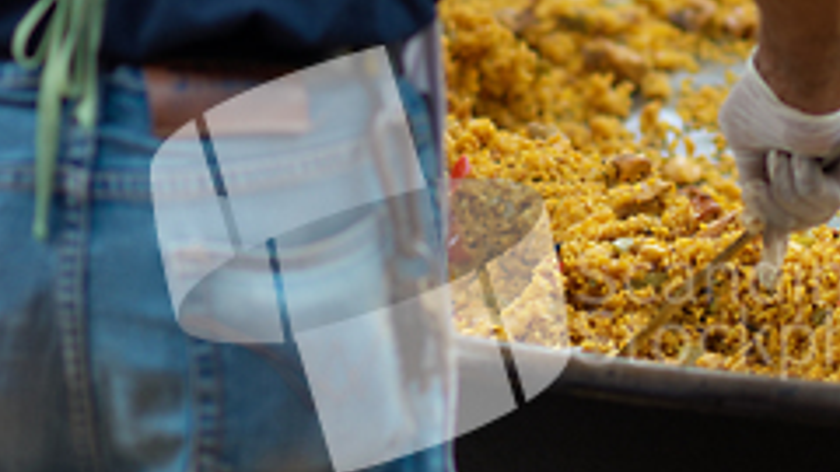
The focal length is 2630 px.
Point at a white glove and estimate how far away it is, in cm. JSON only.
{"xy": [796, 162], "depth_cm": 156.4}
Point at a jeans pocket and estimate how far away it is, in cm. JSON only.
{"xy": [281, 372], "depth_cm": 117.1}
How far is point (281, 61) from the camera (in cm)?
118.1
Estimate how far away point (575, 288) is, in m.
1.711
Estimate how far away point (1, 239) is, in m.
1.158
